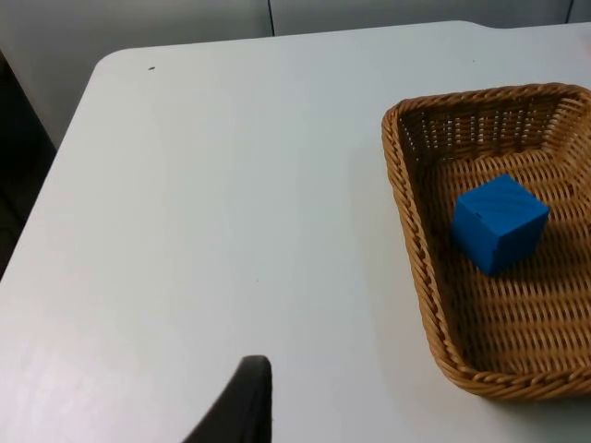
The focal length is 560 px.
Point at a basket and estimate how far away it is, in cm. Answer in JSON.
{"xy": [416, 249], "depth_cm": 42.4}
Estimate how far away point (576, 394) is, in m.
0.352
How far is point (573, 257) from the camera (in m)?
0.471
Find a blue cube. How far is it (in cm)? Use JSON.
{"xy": [499, 223], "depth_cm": 43.2}
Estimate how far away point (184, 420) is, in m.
0.422
